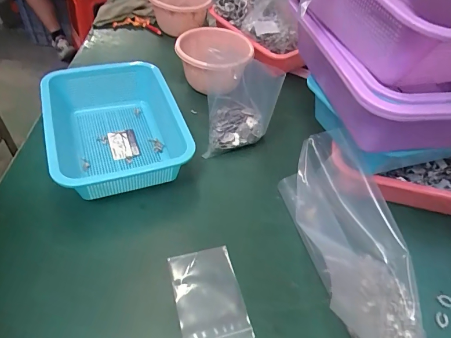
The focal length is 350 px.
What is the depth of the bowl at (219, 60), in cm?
70.1
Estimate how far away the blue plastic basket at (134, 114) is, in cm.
55.9
